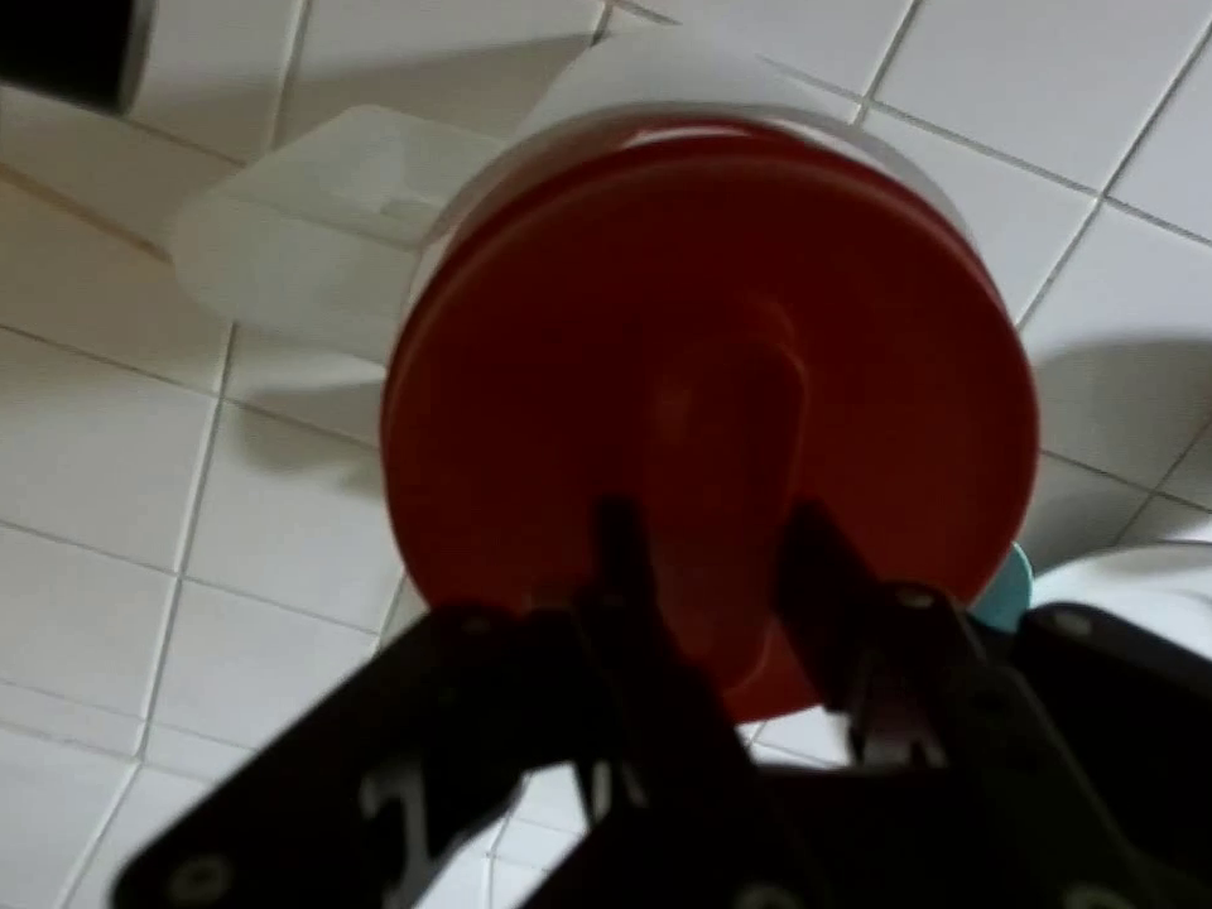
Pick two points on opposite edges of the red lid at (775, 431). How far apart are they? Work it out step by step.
Real size ≈ 11.4 cm
Endpoints: (422, 297), (1018, 524)
Size in the image = √((1018 - 422)² + (524 - 297)²) = 638 px
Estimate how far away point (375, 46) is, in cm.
37.0
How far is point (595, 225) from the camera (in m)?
0.142
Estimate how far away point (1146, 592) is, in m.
0.472
